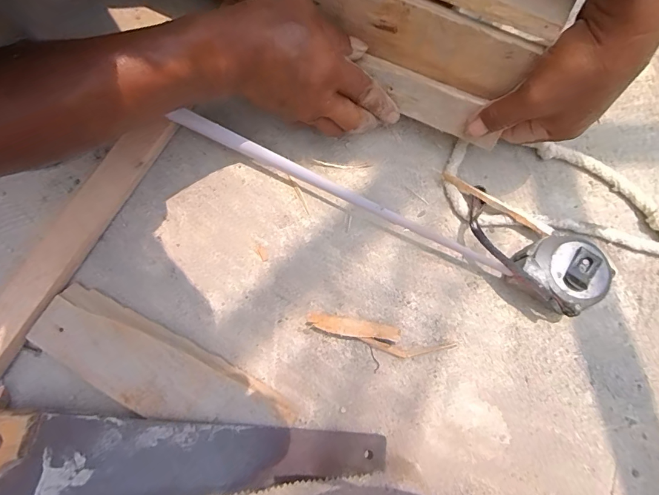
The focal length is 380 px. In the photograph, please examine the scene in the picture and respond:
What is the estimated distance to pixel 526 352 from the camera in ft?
1.05

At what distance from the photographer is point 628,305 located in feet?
1.08

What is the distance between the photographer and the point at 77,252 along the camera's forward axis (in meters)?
0.33

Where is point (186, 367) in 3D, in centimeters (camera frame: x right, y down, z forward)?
(-11.4, 9.6, 30.5)

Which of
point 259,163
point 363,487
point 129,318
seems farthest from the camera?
point 259,163

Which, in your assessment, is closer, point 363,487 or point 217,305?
point 363,487

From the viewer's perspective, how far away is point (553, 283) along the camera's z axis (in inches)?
11.76

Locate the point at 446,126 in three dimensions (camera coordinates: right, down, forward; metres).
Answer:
(0.102, -0.106, 0.335)

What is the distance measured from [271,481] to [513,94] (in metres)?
0.33

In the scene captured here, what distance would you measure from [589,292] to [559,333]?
4.7 cm

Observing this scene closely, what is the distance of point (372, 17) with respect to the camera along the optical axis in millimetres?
298

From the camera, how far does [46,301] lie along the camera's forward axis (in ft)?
1.04

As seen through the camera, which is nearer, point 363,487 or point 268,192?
point 363,487

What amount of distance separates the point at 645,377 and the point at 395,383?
20.4cm

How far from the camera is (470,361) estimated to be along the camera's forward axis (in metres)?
0.32

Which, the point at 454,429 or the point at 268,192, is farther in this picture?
the point at 268,192

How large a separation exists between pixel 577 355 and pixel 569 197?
0.466 ft

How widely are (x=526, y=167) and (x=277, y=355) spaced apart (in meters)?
0.29

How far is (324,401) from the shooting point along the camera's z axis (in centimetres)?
30.9

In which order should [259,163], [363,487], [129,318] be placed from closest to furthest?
[363,487] → [129,318] → [259,163]

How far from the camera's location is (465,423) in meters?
0.30

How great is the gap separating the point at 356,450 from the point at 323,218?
191 millimetres

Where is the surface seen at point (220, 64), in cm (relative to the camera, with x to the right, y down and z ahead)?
(-7.6, -12.8, 26.7)
